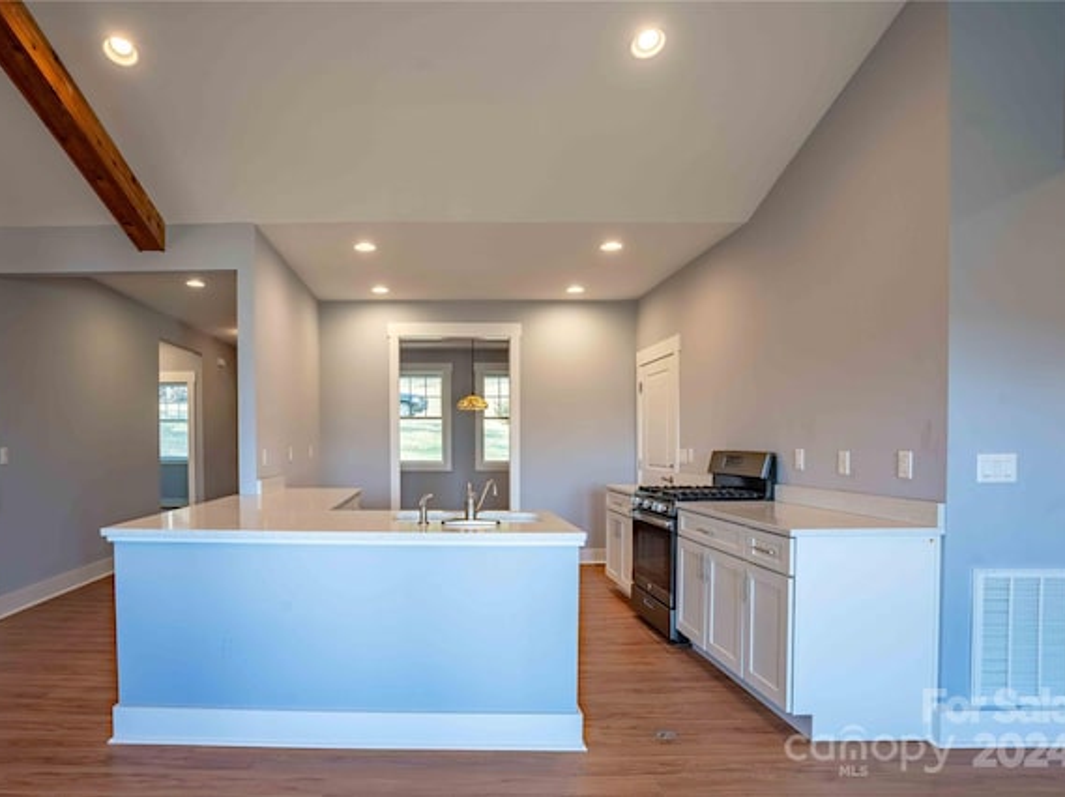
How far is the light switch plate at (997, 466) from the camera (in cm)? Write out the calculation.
Endpoints: (976, 468), (1018, 468)
True size ≈ 17.2 cm
Size in the image = 1018 - 976 = 42 px
Focal length ≈ 600 px
Distance from the camera = focal length · true size / size in the image = 600 · 17.2 / 42 = 245.7 cm
